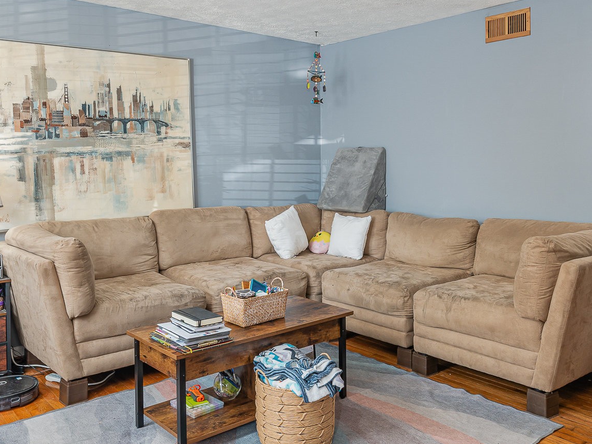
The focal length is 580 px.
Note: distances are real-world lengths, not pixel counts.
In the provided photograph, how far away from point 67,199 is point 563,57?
359cm

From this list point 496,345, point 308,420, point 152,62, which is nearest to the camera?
point 308,420

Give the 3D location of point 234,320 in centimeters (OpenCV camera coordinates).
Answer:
(-29, 46, 283)

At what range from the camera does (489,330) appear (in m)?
3.18

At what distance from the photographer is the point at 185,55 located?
469 cm

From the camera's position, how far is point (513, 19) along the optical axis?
4.09 meters

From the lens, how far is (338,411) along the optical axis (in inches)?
118

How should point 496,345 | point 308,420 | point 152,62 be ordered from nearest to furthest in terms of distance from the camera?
1. point 308,420
2. point 496,345
3. point 152,62

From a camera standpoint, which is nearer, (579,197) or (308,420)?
(308,420)

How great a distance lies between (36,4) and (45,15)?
0.08m

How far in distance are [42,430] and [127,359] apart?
61cm

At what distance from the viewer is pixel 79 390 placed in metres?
3.20

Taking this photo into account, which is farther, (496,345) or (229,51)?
(229,51)

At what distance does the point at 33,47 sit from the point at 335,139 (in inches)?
110

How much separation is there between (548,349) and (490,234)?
1.32 metres

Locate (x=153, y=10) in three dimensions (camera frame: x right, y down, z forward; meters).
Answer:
(-1.08, -1.61, 4.33)

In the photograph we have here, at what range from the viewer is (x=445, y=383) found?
3.39 metres

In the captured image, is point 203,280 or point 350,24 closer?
point 203,280

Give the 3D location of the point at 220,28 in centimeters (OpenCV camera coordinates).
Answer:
(-65, -166, 487)

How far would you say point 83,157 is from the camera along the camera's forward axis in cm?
424

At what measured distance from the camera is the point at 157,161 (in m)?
4.61

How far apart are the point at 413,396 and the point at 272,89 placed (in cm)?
314

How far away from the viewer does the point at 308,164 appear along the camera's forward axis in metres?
5.69
